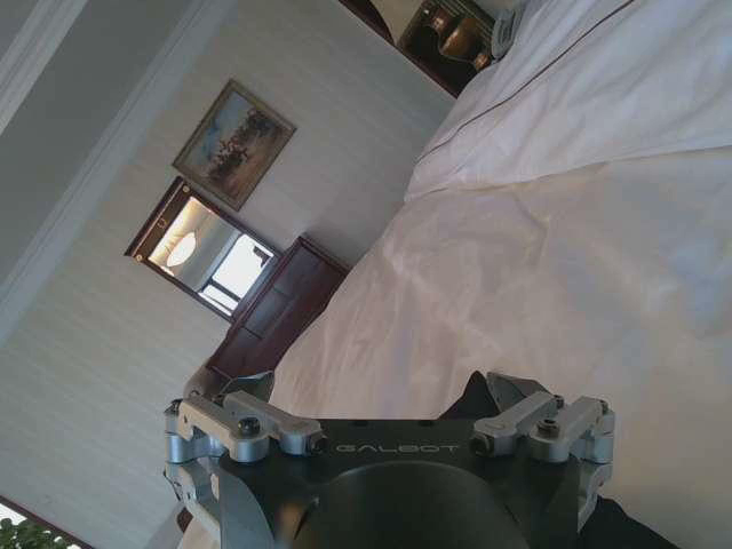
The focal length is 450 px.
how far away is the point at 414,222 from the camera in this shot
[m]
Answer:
Roughly 1.04 metres
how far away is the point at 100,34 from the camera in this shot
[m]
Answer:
Roughly 2.56 metres
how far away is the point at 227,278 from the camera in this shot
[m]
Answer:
Roughly 3.49 metres
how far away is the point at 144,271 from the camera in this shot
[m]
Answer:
Roughly 3.44 metres
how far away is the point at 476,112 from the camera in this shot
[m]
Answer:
Roughly 0.84 metres
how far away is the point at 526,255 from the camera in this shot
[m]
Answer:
Roughly 0.49 metres
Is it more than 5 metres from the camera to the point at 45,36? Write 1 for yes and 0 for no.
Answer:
0
